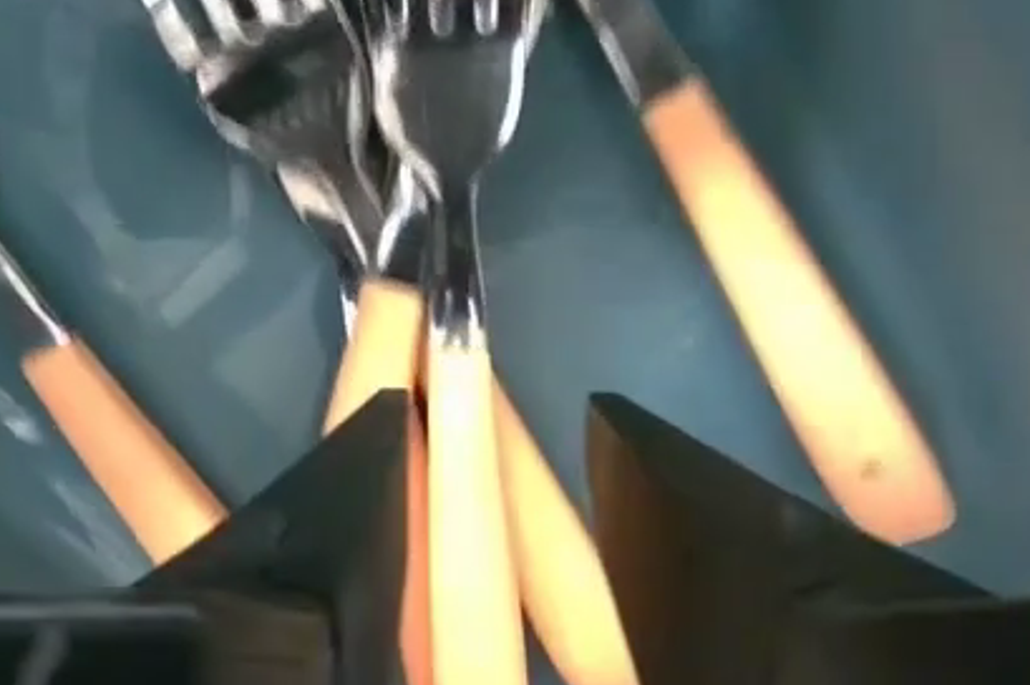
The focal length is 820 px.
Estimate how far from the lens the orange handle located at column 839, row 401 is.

It's about 0.144 metres away.

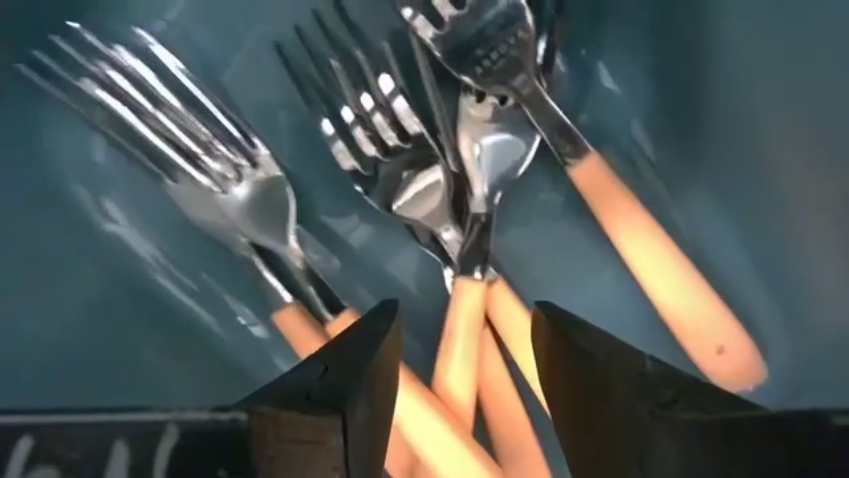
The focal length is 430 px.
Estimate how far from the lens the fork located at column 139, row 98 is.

It's about 0.124 metres away.

